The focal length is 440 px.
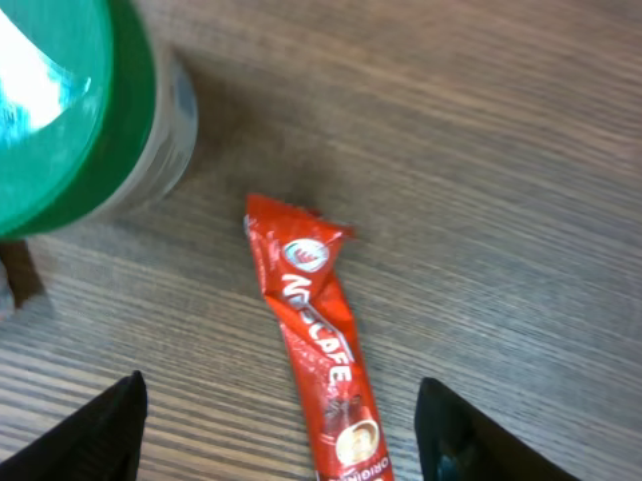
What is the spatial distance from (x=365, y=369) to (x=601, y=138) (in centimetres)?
12.1

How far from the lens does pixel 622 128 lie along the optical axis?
16.8cm

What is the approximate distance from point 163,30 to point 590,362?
0.667 feet

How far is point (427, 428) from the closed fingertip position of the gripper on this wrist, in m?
0.031

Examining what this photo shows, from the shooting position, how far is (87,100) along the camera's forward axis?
0.066 metres

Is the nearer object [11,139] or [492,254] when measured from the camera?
[11,139]

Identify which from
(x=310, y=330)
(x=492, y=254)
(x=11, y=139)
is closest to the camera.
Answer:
(x=11, y=139)

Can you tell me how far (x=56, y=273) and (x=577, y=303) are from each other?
0.198 m

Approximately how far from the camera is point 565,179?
0.553 feet

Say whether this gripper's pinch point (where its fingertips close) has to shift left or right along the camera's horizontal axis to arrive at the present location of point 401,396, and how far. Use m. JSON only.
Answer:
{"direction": "right", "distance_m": 0.040}

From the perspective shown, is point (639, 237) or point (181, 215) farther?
point (639, 237)

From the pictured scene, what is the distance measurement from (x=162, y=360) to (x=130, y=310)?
0.023 m

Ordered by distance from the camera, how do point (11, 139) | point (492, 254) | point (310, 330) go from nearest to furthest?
point (11, 139) → point (310, 330) → point (492, 254)

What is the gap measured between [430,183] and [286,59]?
68 mm

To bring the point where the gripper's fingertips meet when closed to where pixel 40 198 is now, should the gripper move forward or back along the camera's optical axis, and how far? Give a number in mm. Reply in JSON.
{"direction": "back", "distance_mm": 29}

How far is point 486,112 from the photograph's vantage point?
0.162 m

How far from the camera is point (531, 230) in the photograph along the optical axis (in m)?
0.170

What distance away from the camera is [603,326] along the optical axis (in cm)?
17.8

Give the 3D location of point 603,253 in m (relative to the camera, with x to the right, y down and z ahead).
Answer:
(0.107, 0.005, 0.174)

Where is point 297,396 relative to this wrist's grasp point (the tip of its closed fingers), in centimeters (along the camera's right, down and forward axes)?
(0.0, 2.6, 7.4)

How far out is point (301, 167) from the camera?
6.18 inches

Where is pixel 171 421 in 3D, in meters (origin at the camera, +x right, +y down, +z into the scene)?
(-0.058, 0.071, 0.164)

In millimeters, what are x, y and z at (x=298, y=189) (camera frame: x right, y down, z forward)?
(-8, -19, 158)

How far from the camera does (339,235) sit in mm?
137

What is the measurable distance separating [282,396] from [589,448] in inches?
4.95

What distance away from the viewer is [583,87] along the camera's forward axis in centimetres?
16.5

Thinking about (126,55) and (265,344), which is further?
(265,344)
